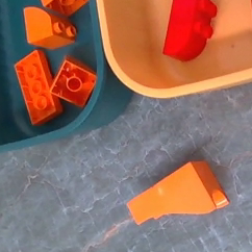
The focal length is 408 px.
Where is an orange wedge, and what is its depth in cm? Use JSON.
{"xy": [177, 194], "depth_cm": 29.8}
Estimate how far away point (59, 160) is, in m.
0.386
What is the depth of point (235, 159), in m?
0.311
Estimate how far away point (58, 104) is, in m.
0.371
